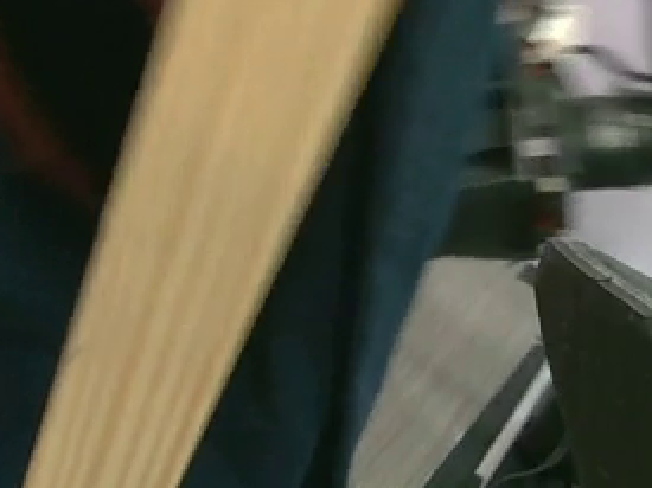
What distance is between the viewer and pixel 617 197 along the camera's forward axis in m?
0.916

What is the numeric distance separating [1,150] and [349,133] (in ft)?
0.415

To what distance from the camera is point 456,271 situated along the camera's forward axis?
2.762 ft

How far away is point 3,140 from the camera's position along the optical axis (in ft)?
1.062

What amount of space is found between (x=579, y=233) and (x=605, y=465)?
2.791ft

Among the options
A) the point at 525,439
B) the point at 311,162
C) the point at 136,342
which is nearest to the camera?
the point at 311,162

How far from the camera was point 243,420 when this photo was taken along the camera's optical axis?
39.5cm

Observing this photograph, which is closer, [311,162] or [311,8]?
[311,8]

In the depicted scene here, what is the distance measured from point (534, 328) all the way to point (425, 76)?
0.521m

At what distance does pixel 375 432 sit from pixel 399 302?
0.909 ft

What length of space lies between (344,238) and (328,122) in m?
0.129

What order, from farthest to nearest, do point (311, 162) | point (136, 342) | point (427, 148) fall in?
point (427, 148) → point (136, 342) → point (311, 162)

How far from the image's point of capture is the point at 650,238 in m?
0.921

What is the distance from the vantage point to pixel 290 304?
375 mm

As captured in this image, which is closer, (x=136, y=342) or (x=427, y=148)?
(x=136, y=342)

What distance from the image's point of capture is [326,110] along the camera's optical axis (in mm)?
234

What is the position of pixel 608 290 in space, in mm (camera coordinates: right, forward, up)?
(36, 122, -6)

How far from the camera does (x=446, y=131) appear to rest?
1.179 feet

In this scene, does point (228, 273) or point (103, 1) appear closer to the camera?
point (228, 273)

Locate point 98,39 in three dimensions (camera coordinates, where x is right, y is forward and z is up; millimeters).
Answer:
(-77, 308, 70)

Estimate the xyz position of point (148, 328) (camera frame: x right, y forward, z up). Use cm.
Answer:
(-5.1, 27.0, -2.4)

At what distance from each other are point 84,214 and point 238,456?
4.76 inches

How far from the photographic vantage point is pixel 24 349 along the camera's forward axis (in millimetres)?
379
